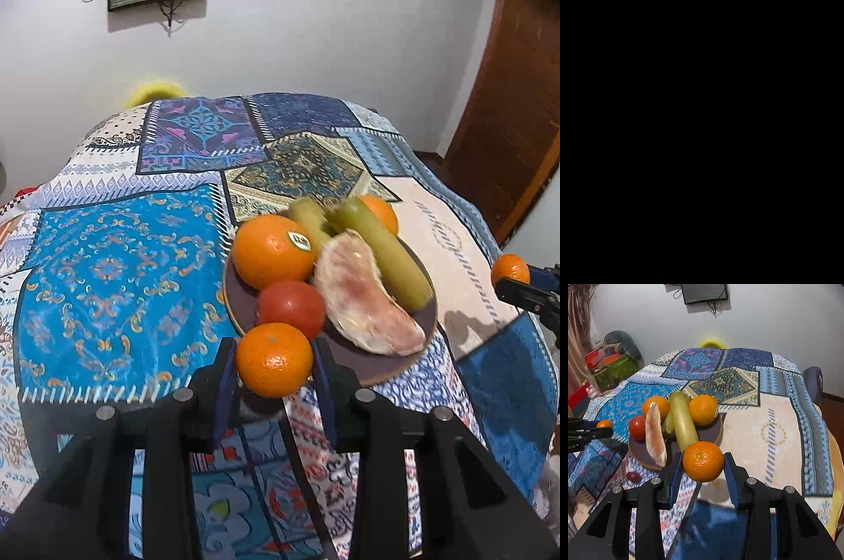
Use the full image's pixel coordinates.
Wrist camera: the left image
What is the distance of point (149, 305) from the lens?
0.651 ft

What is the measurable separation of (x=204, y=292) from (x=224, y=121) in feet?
1.210

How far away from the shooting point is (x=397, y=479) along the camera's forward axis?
4.2 centimetres

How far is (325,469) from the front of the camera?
14.6cm

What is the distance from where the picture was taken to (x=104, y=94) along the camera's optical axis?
0.733 meters

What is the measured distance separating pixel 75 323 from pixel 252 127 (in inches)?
16.57

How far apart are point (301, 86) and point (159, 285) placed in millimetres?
1327

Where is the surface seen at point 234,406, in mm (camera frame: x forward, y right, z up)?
(166, -31, -87)

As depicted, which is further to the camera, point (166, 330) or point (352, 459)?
point (166, 330)

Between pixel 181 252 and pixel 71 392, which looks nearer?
pixel 71 392

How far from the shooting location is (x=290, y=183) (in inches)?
12.90

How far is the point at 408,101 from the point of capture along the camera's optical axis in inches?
51.29

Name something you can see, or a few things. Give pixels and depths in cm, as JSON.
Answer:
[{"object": "small orange mandarin", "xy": [273, 359], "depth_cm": 10.1}, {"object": "dark round plate", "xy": [383, 370], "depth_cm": 17.6}]

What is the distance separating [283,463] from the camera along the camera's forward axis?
0.480 ft

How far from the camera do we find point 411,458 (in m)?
0.138

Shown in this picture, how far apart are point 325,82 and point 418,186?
3.659 ft

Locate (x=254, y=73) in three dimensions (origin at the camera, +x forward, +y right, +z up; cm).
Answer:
(95.1, -11.3, 95.5)

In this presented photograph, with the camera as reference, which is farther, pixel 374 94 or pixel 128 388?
pixel 374 94
